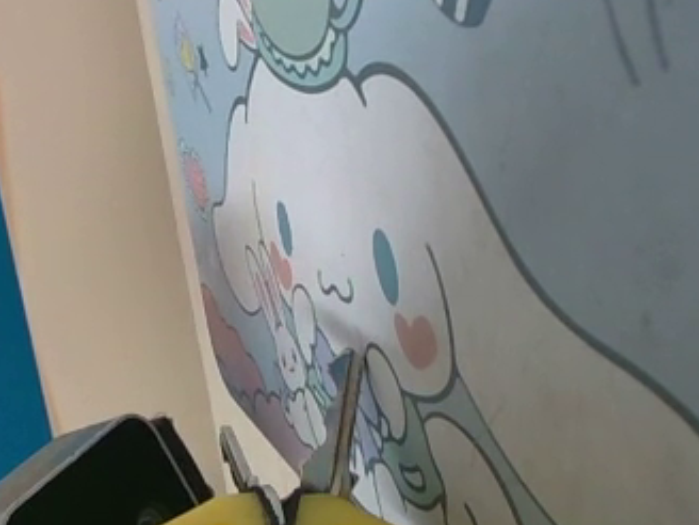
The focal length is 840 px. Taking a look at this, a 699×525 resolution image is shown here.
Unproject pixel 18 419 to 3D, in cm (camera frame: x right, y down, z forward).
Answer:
(-28.1, 13.3, 69.0)

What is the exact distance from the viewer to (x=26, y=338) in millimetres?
686

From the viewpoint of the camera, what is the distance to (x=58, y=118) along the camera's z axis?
0.678 meters

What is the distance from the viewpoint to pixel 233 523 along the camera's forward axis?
0.083m

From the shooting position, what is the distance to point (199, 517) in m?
0.082

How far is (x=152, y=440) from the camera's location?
0.568ft

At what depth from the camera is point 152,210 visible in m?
0.712

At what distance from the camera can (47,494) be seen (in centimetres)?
15.1

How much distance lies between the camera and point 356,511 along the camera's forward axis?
86 millimetres

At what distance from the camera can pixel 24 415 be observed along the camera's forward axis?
692 mm

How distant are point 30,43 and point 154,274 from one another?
0.218 m

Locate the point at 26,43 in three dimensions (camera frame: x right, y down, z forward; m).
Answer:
(-0.265, -0.180, 0.663)

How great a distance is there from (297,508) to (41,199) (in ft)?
2.131

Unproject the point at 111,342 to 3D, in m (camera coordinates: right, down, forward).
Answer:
(-0.206, 0.069, 0.712)
